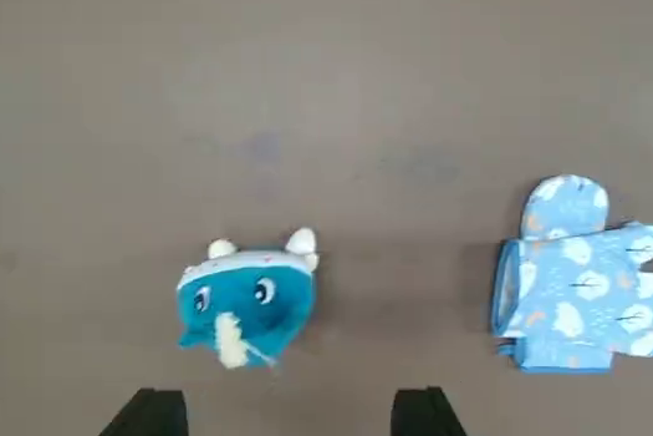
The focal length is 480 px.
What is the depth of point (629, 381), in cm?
66.9
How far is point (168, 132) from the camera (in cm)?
59.2
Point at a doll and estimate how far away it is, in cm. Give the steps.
Position in the image: (249, 299)
Edge pixels: (177, 301), (315, 296)
Size in the image = √((315 - 177)² + (301 - 296)²) = 138 px
True size ≈ 13.8 cm
Depth = focal length · true size / size in the image = 480 · 13.8 / 138 = 48.0 cm
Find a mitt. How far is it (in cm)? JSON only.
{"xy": [582, 282], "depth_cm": 59.4}
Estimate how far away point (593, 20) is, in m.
0.583
